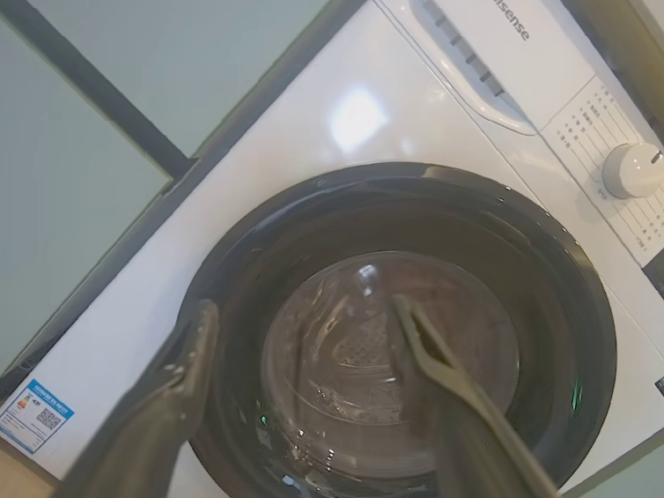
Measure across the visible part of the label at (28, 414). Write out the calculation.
Actual size ≈ 6.7 cm
Opposite edges: (13, 400), (52, 435)
Apparent size = √((52 − 13)² + (435 − 400)²) = 52 px
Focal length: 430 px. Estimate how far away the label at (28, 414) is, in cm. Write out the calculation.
Distance from the camera = focal length × actual size ÷ apparent size = 430 × 6.7 ÷ 52 = 55.4 cm
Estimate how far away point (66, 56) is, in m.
0.417
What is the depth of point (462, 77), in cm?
41.8
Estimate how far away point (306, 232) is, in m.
0.426
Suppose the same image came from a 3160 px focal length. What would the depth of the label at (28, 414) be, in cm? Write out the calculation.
Distance from the camera = focal length × actual size ÷ apparent size = 3160 × 6.7 ÷ 52 = 407.2 cm
